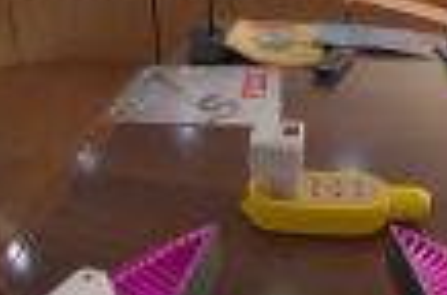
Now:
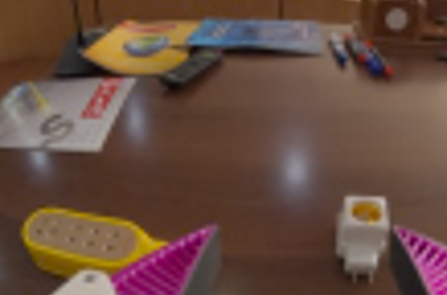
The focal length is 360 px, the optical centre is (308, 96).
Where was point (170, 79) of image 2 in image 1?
[322, 69]
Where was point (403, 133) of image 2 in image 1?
out of view
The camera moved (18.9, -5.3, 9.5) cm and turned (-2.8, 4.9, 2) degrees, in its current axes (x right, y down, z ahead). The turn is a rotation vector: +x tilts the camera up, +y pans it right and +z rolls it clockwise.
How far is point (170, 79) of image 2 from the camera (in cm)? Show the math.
In image 1: (322, 69)
Lens distortion: too large to triangulate
Depth by eye ≈ 54.9 cm
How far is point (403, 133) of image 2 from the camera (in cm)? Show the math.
In image 1: out of view, so can't triangulate
Depth by eye ≈ 48.9 cm
